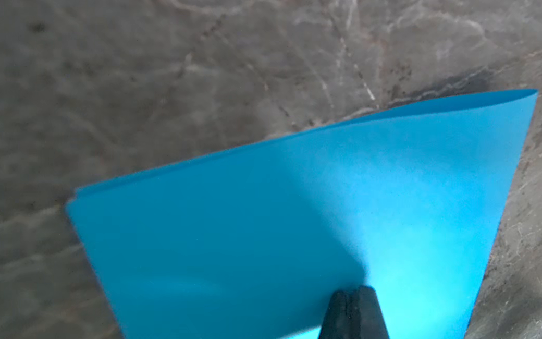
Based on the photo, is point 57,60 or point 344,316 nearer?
point 57,60

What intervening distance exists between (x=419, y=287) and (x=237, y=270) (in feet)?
0.194

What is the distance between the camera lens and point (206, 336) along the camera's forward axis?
0.287ft

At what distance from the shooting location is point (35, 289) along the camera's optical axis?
0.227ft

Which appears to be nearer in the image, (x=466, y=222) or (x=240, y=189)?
(x=240, y=189)

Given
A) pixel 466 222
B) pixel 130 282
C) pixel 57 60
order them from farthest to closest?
pixel 466 222 → pixel 130 282 → pixel 57 60

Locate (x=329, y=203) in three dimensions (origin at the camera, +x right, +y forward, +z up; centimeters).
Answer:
(1.3, 7.8, -0.7)

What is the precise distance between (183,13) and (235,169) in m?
0.027

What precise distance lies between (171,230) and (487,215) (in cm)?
8.6

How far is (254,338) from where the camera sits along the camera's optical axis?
0.093 m

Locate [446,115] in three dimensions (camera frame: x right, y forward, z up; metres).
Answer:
(0.040, 0.073, 0.011)

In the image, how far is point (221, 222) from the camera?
7.3 centimetres

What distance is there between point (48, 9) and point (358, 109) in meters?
0.050

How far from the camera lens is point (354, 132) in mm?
70

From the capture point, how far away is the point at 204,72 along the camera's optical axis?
57 mm

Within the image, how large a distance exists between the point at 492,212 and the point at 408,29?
65 millimetres

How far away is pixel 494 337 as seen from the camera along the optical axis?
15.8 cm

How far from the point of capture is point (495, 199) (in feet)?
0.308

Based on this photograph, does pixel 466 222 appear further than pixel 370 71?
Yes

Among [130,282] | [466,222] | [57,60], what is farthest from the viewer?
[466,222]

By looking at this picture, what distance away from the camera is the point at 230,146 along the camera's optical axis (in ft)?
0.214

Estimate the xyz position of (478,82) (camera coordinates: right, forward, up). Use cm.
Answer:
(5.1, 7.5, 2.0)
